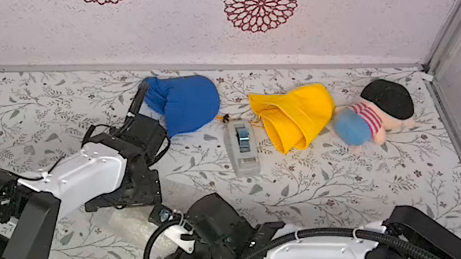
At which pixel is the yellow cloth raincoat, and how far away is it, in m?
(292, 117), 1.045 m
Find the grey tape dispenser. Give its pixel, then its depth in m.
(243, 134), 1.050 m
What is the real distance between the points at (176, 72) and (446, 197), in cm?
65.2
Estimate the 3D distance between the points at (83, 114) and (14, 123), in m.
0.158
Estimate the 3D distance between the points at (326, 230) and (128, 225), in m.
0.409
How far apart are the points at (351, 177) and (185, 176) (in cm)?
34.6
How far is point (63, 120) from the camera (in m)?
1.137
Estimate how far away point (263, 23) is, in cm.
119.6
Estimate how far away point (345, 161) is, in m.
1.069
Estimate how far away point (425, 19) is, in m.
1.171
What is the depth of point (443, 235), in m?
0.518
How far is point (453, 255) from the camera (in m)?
0.504
